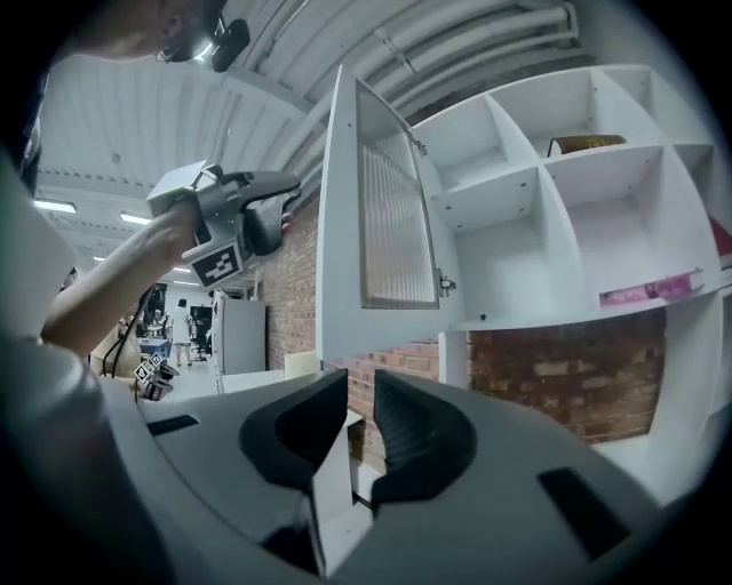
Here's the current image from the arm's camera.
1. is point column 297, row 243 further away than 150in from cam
nope
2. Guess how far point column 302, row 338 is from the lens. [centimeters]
Somewhere near 137.7cm.
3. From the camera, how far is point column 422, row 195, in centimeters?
Roughly 36.1cm.
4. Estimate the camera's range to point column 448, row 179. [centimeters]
It's roughly 59.0cm from the lens.
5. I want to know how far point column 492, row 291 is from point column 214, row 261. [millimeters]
Roughly 634mm in a straight line.
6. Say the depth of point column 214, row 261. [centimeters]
I'd say 13.6cm.
